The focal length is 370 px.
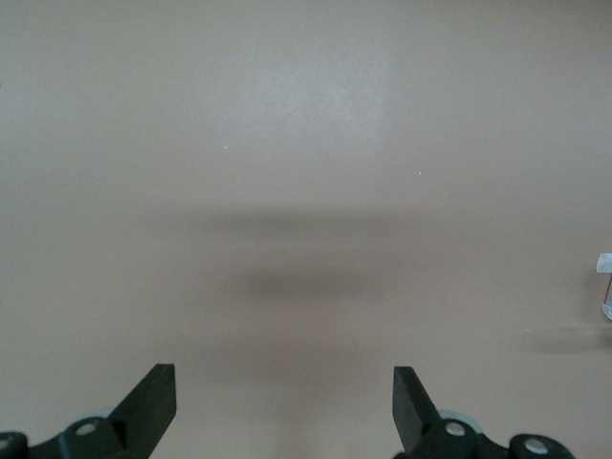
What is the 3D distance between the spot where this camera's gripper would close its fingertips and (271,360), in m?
0.460

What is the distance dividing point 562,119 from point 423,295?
31.4 centimetres

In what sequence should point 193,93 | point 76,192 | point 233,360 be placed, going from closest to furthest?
point 193,93 → point 76,192 → point 233,360

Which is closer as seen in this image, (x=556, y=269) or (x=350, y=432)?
(x=556, y=269)

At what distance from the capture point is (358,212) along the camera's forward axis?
54.1 centimetres

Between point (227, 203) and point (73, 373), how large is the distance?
1.281ft

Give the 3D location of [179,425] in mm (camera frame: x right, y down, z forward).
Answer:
(-222, 328, 629)

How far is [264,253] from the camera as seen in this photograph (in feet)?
1.823

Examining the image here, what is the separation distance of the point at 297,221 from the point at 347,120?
157 millimetres

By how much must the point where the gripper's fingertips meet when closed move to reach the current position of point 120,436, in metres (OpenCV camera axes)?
(-0.047, 0.000, -0.052)

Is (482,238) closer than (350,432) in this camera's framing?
Yes

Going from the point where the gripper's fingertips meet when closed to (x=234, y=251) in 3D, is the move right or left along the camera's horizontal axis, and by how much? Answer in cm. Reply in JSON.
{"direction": "left", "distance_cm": 10.1}

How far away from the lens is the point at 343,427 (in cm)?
62.9

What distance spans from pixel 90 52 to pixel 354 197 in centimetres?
40.5

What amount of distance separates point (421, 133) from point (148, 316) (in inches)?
19.41

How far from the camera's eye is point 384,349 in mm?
594

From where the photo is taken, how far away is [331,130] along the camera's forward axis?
512 millimetres

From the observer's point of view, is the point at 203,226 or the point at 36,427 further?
the point at 36,427

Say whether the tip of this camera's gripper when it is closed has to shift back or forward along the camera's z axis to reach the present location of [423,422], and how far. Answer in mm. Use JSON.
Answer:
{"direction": "back", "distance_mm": 51}

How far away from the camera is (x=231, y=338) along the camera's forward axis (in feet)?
1.934

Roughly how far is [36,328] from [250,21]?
0.567 meters

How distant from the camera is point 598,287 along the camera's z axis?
22.40 inches

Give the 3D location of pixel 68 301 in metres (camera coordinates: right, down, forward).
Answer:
(-0.376, 0.106, 0.574)

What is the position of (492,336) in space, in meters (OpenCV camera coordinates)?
(0.294, 0.164, 0.589)

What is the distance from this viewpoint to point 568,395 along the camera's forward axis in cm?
61.6

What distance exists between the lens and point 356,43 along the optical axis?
485 mm

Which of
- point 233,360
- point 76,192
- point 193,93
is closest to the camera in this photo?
point 193,93
